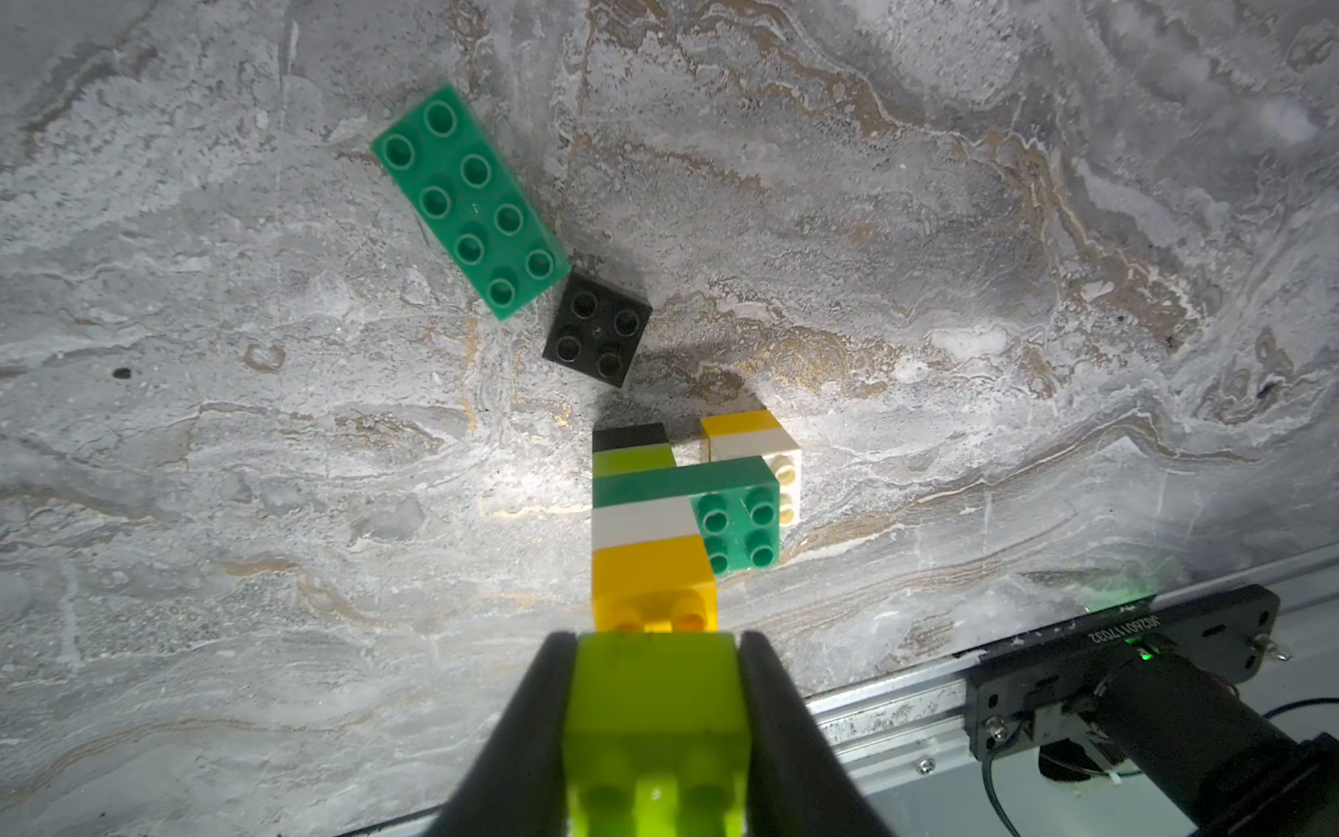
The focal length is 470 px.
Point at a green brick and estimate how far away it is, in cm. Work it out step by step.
Location: (439, 158)
Opposite edges: (433, 232), (512, 176)
Span in pixels = sqrt((512 - 433)**2 + (232 - 176)**2) = 97 px
Physical span ~ 3.2 cm
Distance from the camera = focal length * physical span / span in pixels = 470 * 3.2 / 97 = 15.5 cm
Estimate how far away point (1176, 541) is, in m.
0.273
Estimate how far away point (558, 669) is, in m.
0.082
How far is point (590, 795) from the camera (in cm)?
7.4
